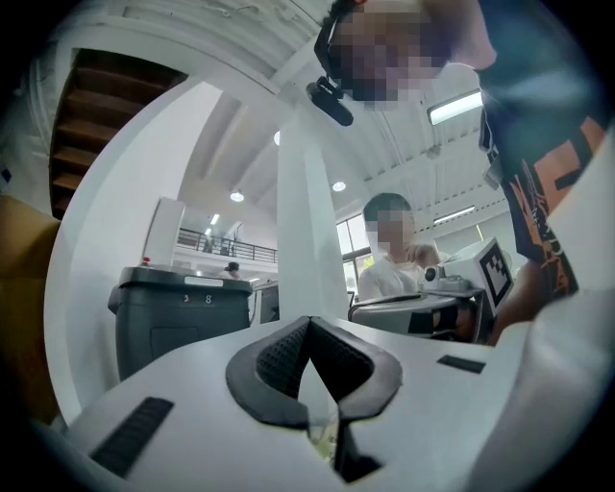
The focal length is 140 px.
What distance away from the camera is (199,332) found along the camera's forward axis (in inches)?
15.09

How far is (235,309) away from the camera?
1.737 feet

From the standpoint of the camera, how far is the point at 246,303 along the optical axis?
1.916ft

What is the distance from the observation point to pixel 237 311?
0.54 metres

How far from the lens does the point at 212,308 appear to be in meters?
0.45

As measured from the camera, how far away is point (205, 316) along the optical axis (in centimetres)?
41.6

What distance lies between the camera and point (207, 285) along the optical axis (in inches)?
17.40
